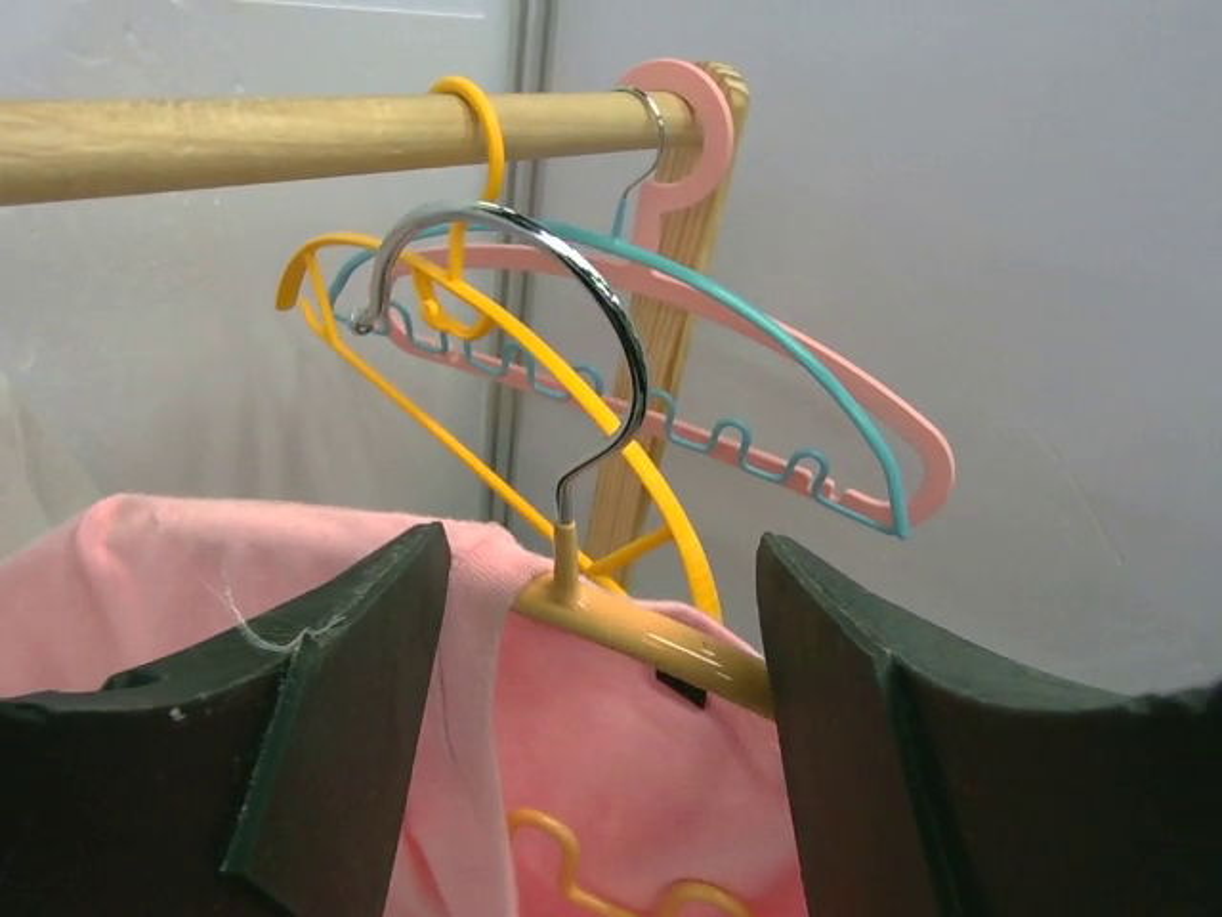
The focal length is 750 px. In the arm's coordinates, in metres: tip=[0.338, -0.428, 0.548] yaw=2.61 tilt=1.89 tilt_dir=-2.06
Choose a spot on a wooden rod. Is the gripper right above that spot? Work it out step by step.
Wooden rod: at (65, 151)
Going straight down, the gripper lands at: (594, 584)
Offset right in the image: about -0.162 m
Offset up in the image: about 0.109 m
Image right, in the arm's axes = (cos(yaw), sin(yaw)) = (cos(2.61), sin(2.61)) = (-0.862, 0.507)
Image up, in the arm's axes = (-sin(yaw), cos(yaw)) = (-0.507, -0.862)
Move = offset right * image right + offset up * image up = -0.162 * (-0.862, 0.507) + 0.109 * (-0.507, -0.862) = (0.084, -0.176) m
New position = tip + move = (0.338, -0.428) + (0.084, -0.176) = (0.422, -0.604) m
Length of the move = sqrt(0.084^2 + (-0.176)^2) = 0.195 m
Lined up (within 0.02 m)? 0.195 >= 0.02, so no
